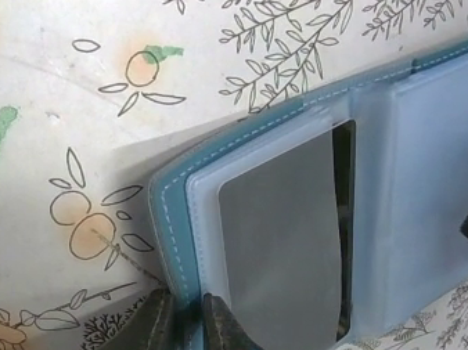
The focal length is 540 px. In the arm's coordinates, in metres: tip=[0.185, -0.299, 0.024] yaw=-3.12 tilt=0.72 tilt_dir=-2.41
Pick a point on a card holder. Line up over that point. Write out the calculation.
Card holder: pixel (316, 215)
Spot straight below the gripper: (186, 305)
Error right in the picture ≈ 0.046 m
Error up in the picture ≈ 0.017 m
Picture right, in the arm's axes = (cos(yaw), sin(yaw)) = (cos(-3.12), sin(-3.12)) = (-1.000, -0.022)
Picture up, in the arm's axes = (-sin(yaw), cos(yaw)) = (0.022, -1.000)
Move = error right · picture right + error up · picture up = 0.046 · (-1.000, -0.022) + 0.017 · (0.022, -1.000) = (-0.046, -0.018) m
Goal = tip + move = (0.185, -0.299) + (-0.046, -0.018) = (0.139, -0.317) m
Length of the move = √((-0.046)² + (-0.018)²) = 0.049 m
Lined up already (within 0.02 m)? 0.049 ≥ 0.02, so no
